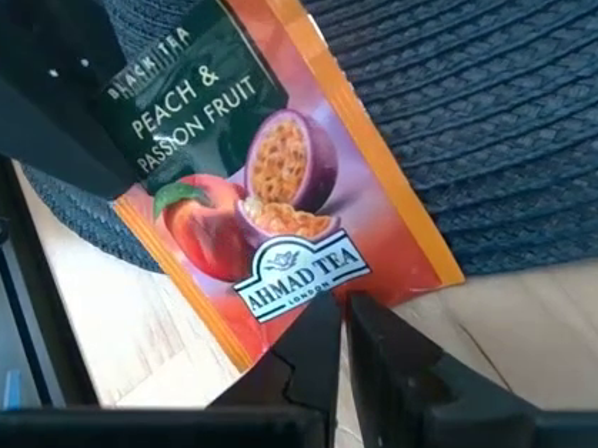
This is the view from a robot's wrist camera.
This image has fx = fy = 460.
Estimate depth: the point at (201, 26). (Unit: cm) No need to be exact. Answer in JSON.
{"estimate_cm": 10}

From this vantage point, how far off is the point at (464, 163)? (Unit: cm) No need to be exact. Answer in JSON.
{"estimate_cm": 10}

In this image, is the point at (366, 77) over 18 cm away from the camera? Answer in JSON.
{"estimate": false}

Give the depth of the point at (438, 143) relative to the camera. (Unit: cm) No need to be exact. Answer in JSON.
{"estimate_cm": 10}

